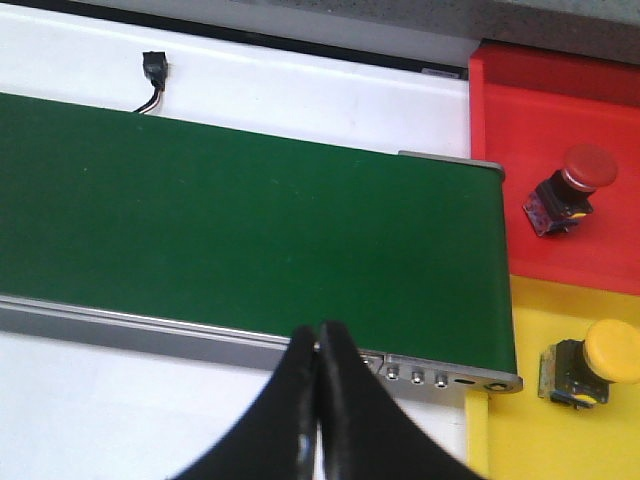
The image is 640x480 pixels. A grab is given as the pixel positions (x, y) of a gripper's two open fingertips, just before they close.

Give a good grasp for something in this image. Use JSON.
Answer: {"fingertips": [[537, 165], [606, 211]]}

